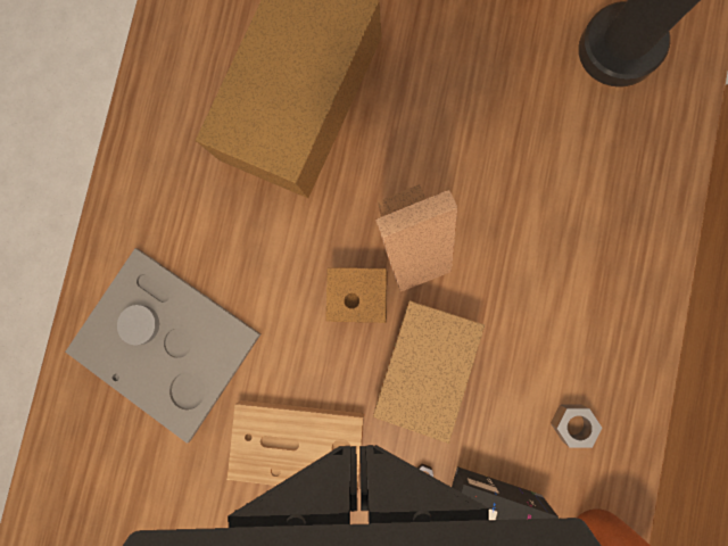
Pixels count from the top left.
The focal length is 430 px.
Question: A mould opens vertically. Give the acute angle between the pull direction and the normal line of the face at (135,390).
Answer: 0 deg.

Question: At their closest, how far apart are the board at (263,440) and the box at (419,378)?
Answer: 0.5 inches.

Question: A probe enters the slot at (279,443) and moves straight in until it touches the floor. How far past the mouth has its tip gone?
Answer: 0.3 inches.

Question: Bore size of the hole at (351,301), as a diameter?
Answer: 0.7 inches.

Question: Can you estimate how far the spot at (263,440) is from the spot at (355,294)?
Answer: 7.6 inches.

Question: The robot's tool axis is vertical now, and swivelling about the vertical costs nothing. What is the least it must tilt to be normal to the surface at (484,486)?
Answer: 89 deg.

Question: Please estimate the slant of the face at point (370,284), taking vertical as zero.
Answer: 90 deg.

